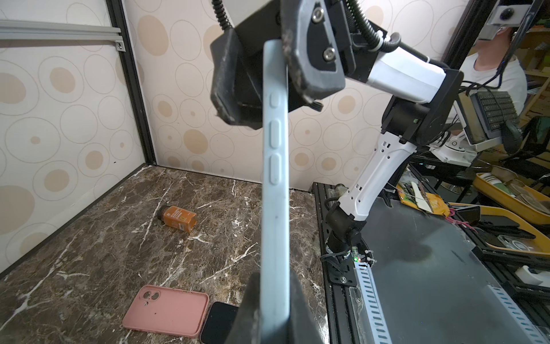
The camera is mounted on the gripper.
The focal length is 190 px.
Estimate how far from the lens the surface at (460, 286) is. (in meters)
Maybe 0.516 m.
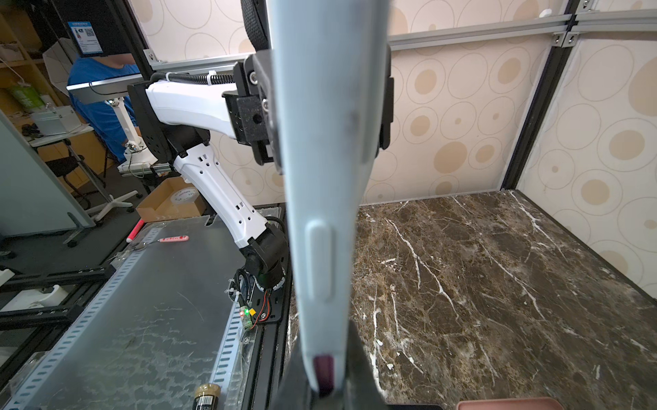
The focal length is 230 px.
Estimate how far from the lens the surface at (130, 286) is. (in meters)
Maybe 0.587 m.
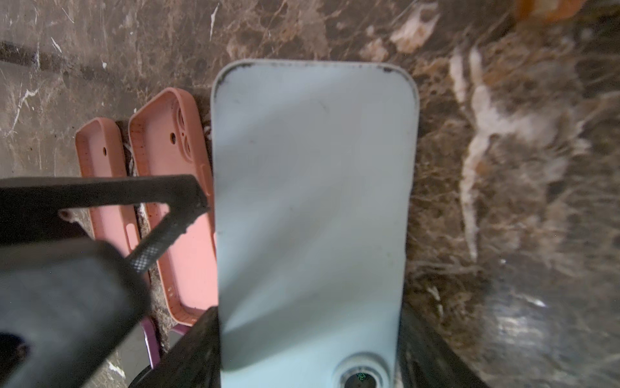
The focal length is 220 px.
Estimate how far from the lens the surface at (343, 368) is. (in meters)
Maybe 0.086 m.
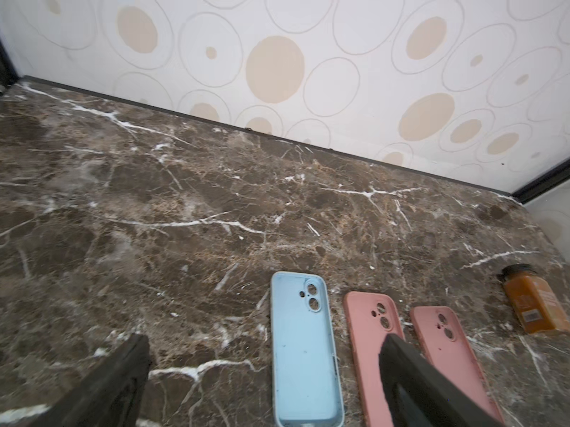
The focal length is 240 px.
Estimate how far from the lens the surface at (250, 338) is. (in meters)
Maybe 0.264 m.
